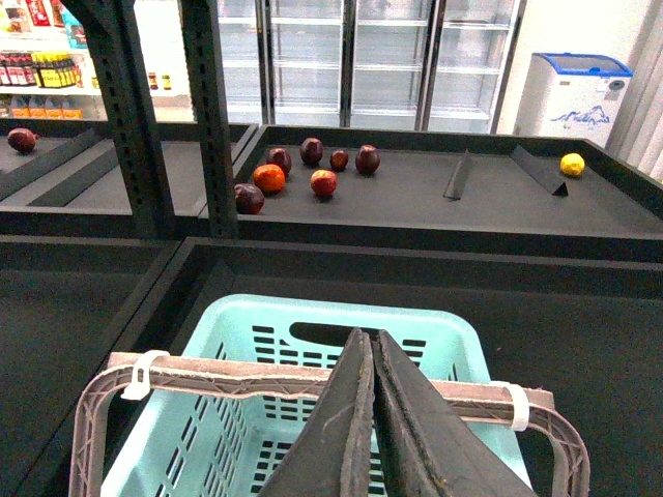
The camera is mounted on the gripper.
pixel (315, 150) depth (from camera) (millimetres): 1422
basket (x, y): (219, 343)
